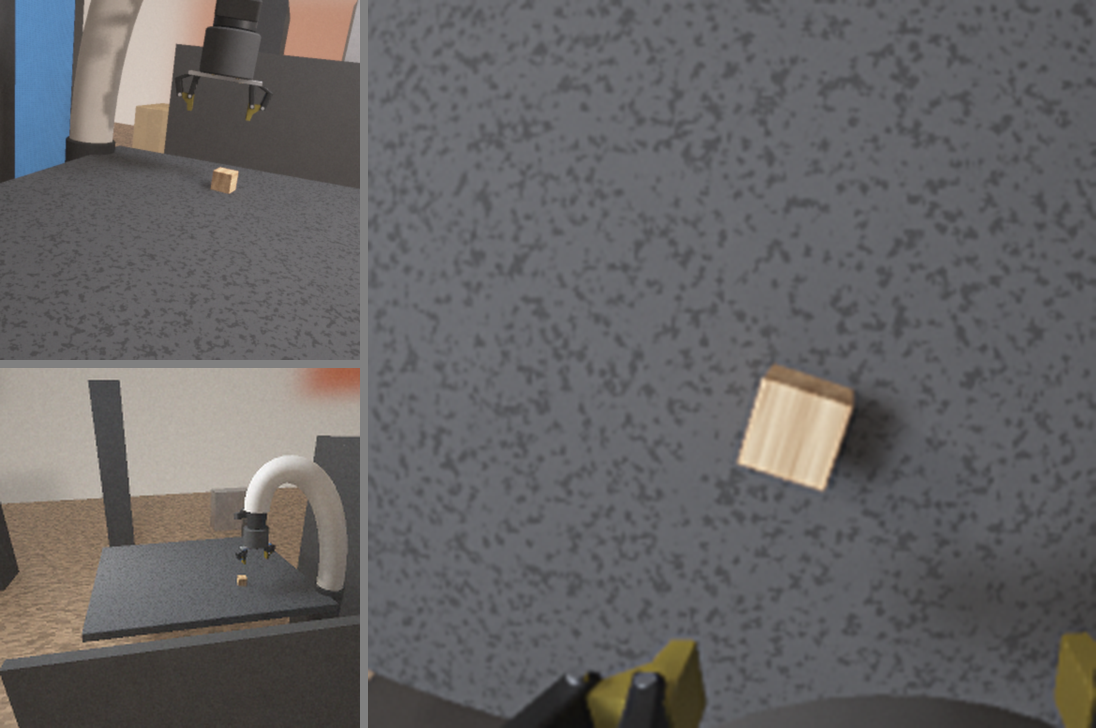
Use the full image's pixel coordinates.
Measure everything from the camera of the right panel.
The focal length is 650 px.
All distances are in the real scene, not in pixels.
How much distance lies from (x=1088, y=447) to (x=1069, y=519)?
29mm

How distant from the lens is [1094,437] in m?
0.208

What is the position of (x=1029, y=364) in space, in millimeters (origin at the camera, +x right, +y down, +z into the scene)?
(102, -1, 209)

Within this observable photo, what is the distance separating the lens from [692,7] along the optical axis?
210 mm

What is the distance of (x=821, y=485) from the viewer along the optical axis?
0.654ft

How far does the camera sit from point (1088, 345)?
0.204 metres

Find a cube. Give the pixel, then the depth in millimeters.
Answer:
(797,425), 198 millimeters

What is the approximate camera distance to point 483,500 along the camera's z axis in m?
0.255

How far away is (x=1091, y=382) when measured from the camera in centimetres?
20.6

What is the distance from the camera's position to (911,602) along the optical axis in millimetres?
231

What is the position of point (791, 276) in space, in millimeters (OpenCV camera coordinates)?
(19, -29, 219)

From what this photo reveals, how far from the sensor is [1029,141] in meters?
0.197
